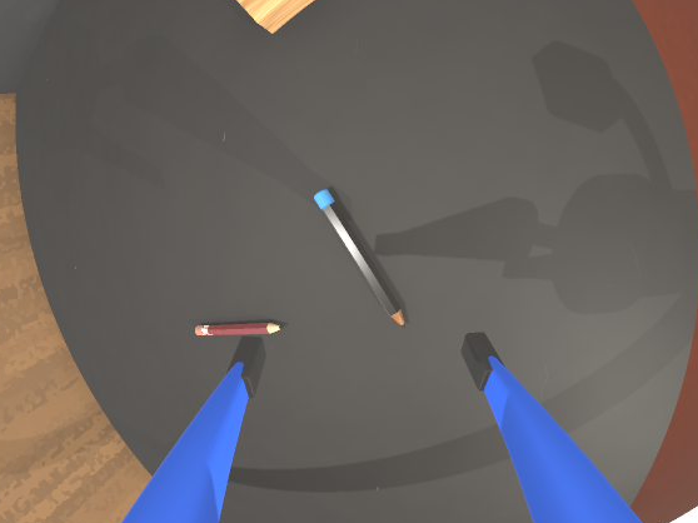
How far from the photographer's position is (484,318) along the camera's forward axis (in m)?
0.182

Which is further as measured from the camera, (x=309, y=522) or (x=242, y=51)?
(x=309, y=522)

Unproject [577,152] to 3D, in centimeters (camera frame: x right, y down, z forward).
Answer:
(14.0, -6.8, 13.7)

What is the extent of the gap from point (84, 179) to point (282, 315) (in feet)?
1.089

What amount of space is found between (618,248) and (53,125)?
2.337 feet

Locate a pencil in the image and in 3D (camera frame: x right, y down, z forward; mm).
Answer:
(359, 255), at (7, -3, 185)

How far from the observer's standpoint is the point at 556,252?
0.157m

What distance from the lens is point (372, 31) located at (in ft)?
0.496

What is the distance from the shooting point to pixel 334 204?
18.4 cm

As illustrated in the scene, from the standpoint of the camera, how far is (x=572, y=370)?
0.170 m

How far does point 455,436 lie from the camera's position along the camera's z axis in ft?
0.698

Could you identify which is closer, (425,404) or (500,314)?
(500,314)

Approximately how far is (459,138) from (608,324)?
17.0 centimetres

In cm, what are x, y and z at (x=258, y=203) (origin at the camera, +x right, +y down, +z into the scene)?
(-6.5, -4.2, 20.5)

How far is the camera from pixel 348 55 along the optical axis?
16.0cm

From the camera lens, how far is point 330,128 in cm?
17.7

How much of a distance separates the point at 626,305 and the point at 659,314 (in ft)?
0.141

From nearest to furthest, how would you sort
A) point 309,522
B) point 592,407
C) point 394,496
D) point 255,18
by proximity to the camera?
point 255,18
point 592,407
point 394,496
point 309,522
